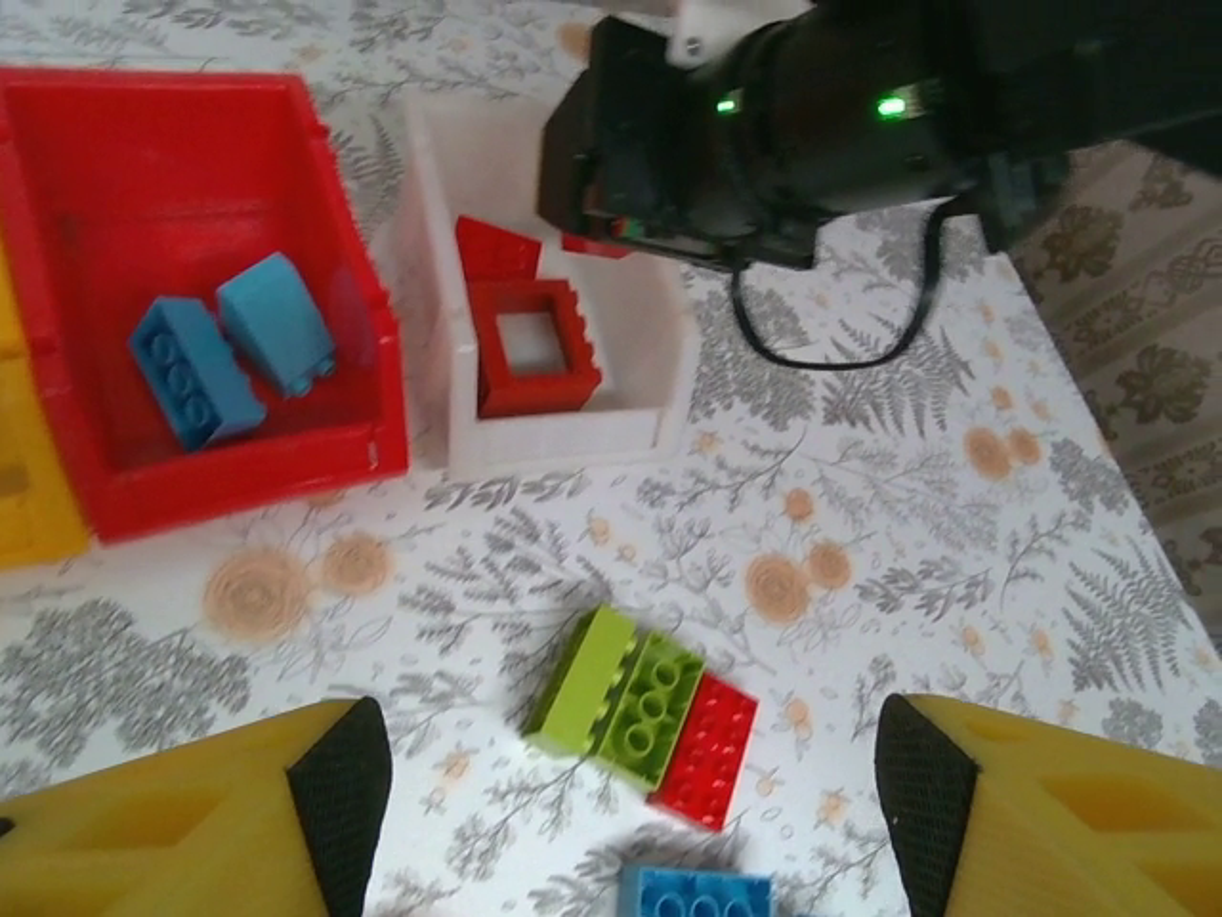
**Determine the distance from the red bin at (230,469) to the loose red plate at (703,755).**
236 millimetres

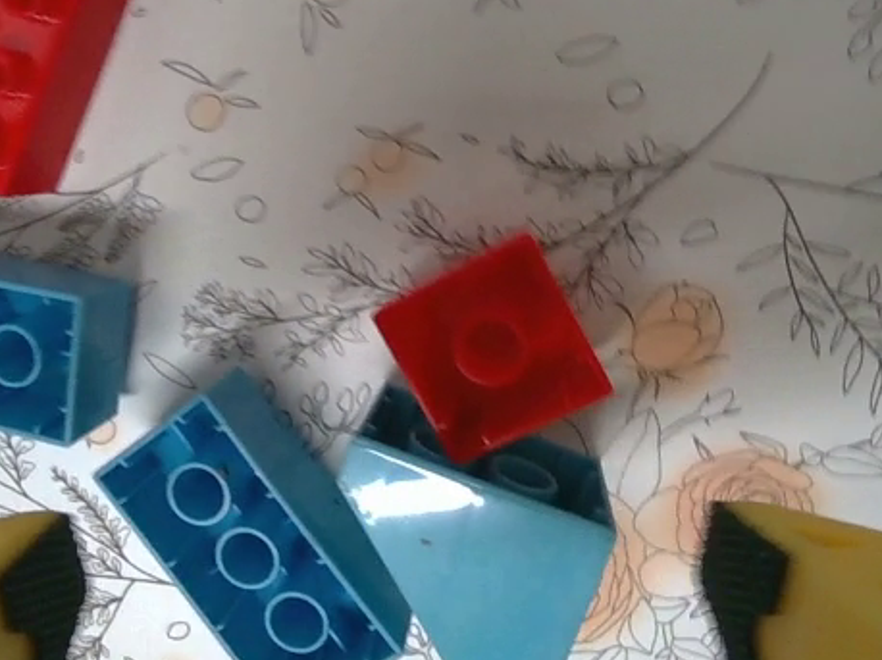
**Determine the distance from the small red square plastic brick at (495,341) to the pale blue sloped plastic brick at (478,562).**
38 millimetres

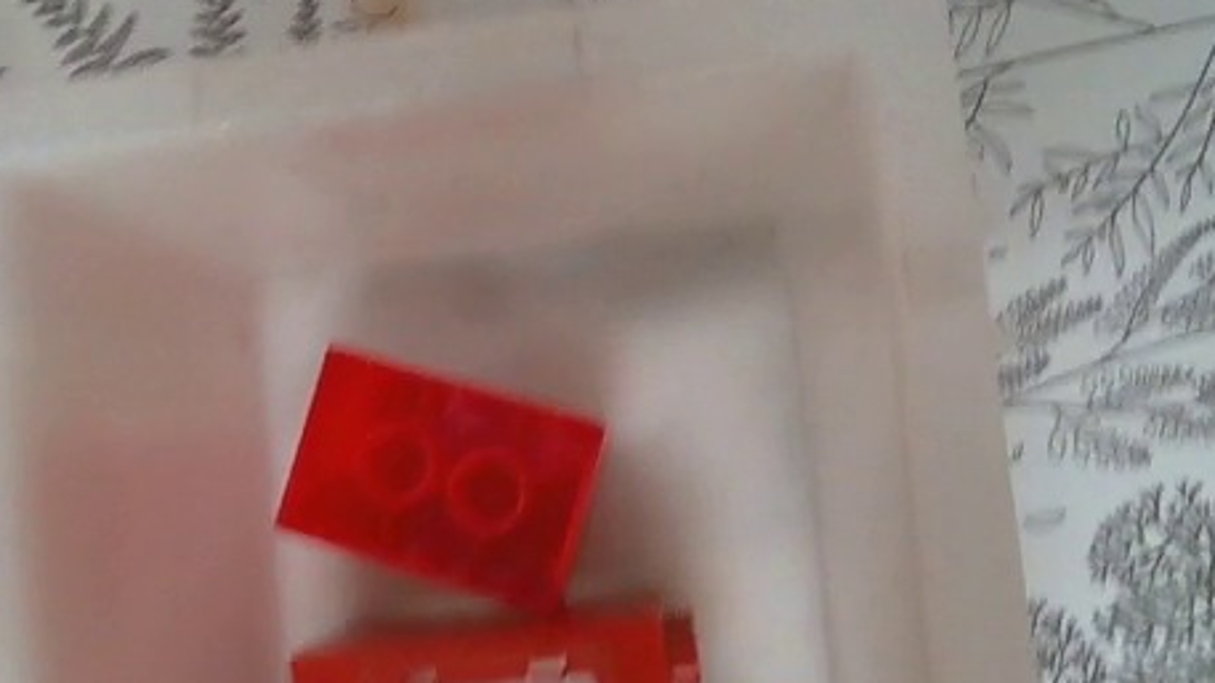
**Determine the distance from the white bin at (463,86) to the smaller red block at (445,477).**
68 millimetres

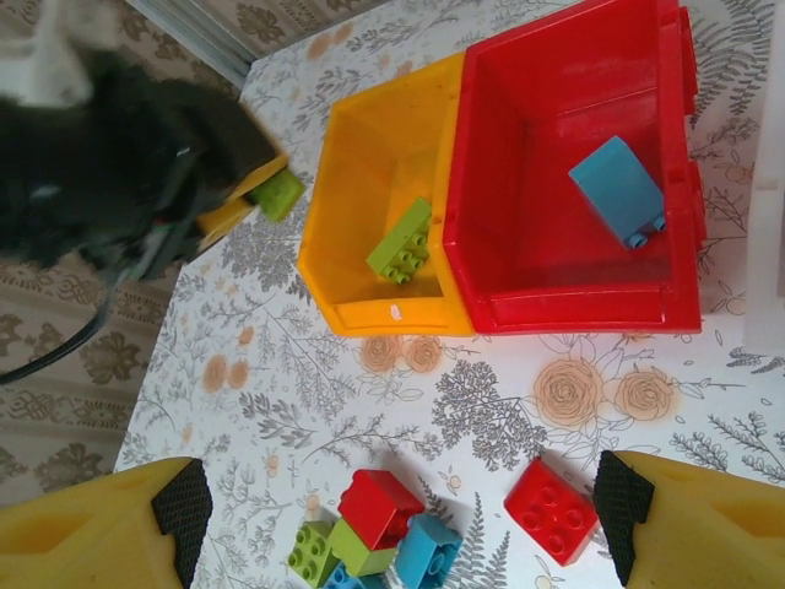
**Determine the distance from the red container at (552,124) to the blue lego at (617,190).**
101 millimetres

